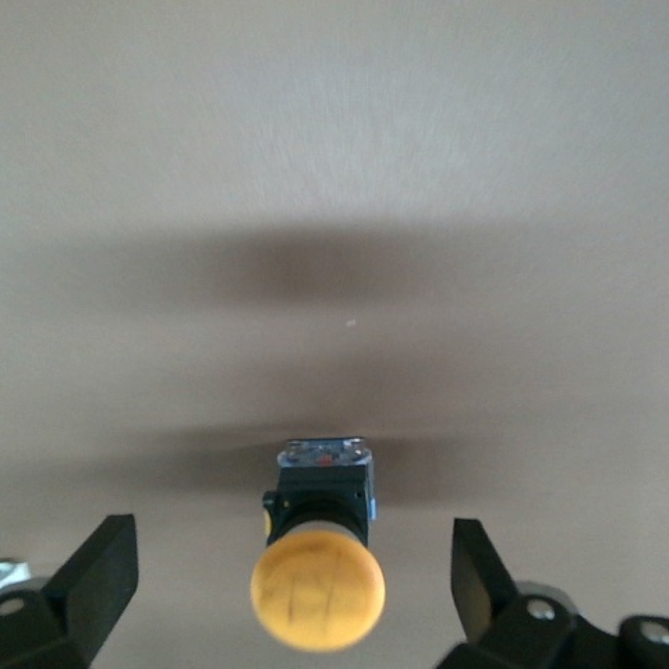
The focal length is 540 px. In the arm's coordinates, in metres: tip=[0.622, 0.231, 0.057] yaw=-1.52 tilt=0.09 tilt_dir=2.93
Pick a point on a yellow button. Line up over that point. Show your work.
Yellow button: at (317, 593)
Going straight down, the gripper lands at: (299, 533)
Offset right in the image ≈ 0.006 m
Offset up in the image ≈ -0.007 m
Image right, in the arm's axes = (cos(yaw), sin(yaw)) = (cos(-1.52), sin(-1.52)) = (0.051, -0.999)
Image up, in the arm's axes = (-sin(yaw), cos(yaw)) = (0.999, 0.051)
Move = offset right · image right + offset up · image up = 0.006 · (0.051, -0.999) + (-0.007) · (0.999, 0.051) = (-0.007, -0.006) m
Goal = tip + move = (0.622, 0.231) + (-0.007, -0.006) = (0.615, 0.225) m
Distance to move = √((-0.007)² + (-0.006)²) = 0.009 m
Already lined up (within 0.02 m)? 0.009 < 0.02, so yes
